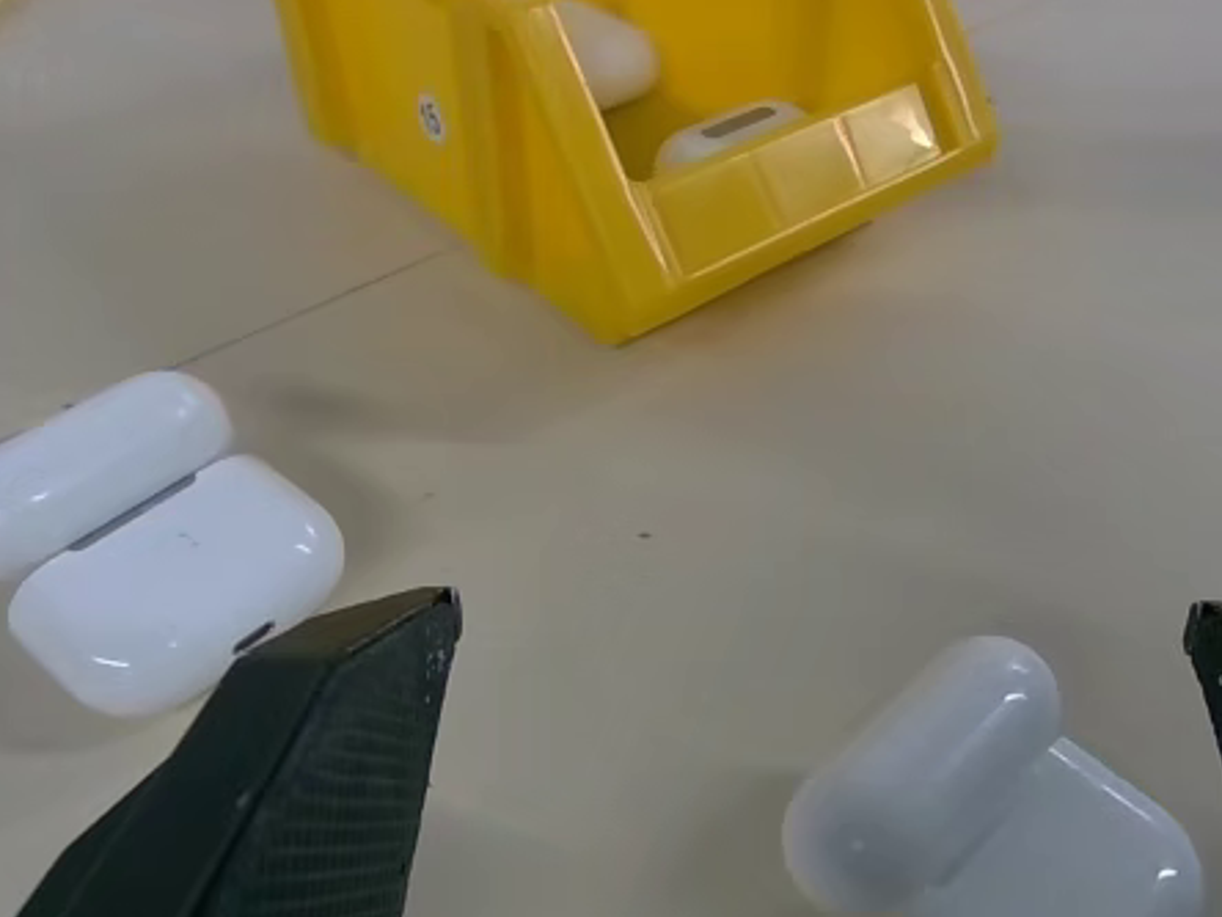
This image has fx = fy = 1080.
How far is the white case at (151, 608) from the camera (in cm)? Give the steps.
Real size: about 5.0 cm
Edges: (54, 674), (312, 502)
Apparent size = sqrt((312 - 54)^2 + (674 - 502)^2) = 310 px
Depth = focal length * real size / apparent size = 1080 * 5.0 / 310 = 17.4 cm
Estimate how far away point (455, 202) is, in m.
0.259
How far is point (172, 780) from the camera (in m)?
0.065
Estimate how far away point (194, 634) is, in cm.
17.7
